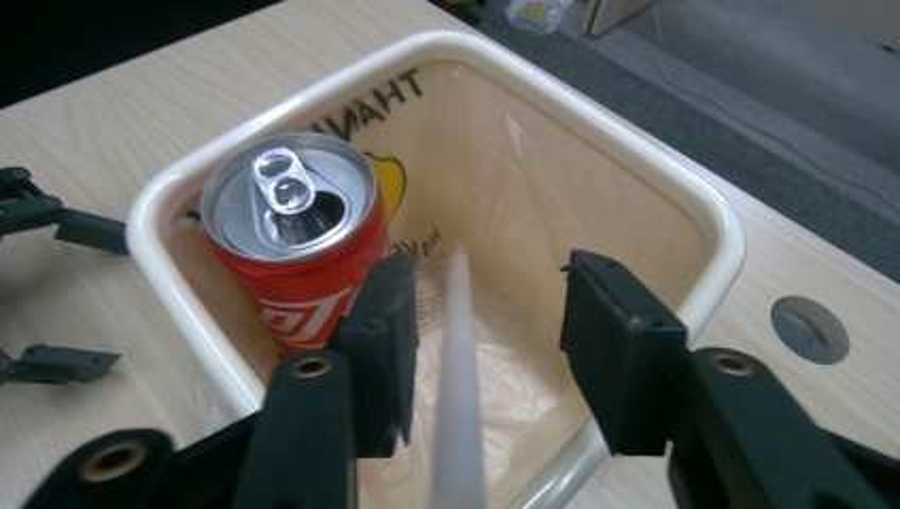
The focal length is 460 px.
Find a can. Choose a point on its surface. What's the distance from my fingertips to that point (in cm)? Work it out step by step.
Where the fingertips would meet: pixel (485, 281), depth ~ 11.2 cm
Can: pixel (291, 202), depth ~ 14.5 cm
Forward = object depth - fingertip depth = 14.5 - 11.2 = 3.3 cm
Right of the fingertips ~ -5.8 cm
Down from the fingertips ~ -2.3 cm
Straight-line distance = sqrt(forward**2 + right**2 + down**2) = sqrt(3.3**2 + (-5.8)**2 + (-2.3)**2) = 7.1 cm
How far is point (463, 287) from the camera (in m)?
0.292
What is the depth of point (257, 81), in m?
0.406
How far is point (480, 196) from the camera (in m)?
0.253
